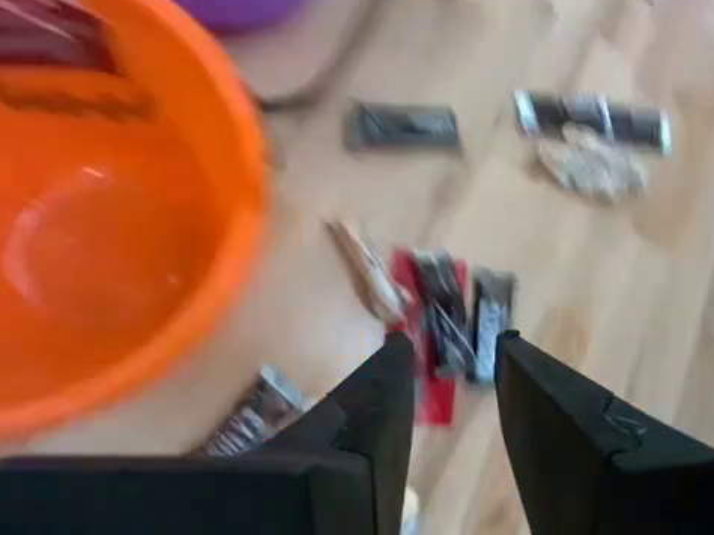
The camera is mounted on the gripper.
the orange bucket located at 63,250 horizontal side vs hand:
left
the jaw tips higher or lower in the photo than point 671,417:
higher
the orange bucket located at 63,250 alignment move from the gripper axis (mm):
left: 201, down: 25
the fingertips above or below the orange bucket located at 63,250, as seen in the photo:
below
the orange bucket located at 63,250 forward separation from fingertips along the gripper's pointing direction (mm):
154
